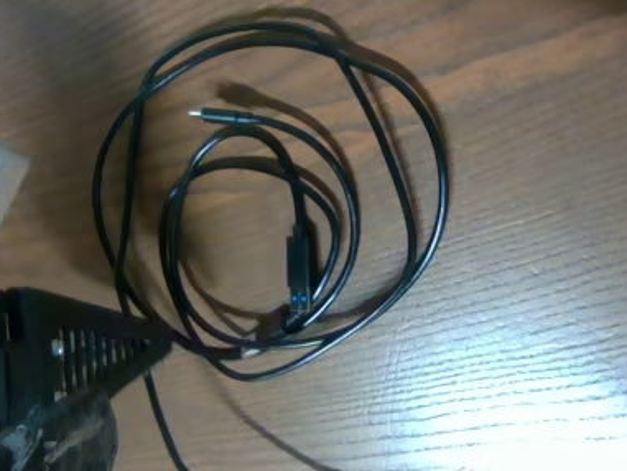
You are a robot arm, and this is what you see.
Which is further off, point 96,219 or point 420,244? Use a full sentence. Comparing how far point 96,219 and point 420,244 are from the camera, the farther is point 96,219.
Which is closer: point 566,229, point 122,41? Use a full sentence. In the comparison between point 566,229 and point 122,41, the closer to the camera is point 566,229.
What's the distance to point 514,348 from the camera position (metres)? No need to be exact. Use a full sentence. The camera depth at point 514,348 is 0.25 m.
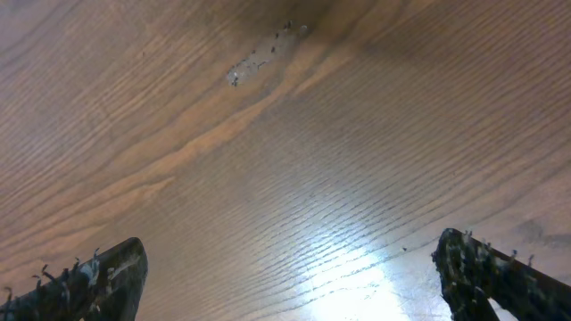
What's the distance to point 165,57 from the camera position (metres)? No need to be exact. Use a full sentence. The camera depth at point 165,57 is 0.27 m.
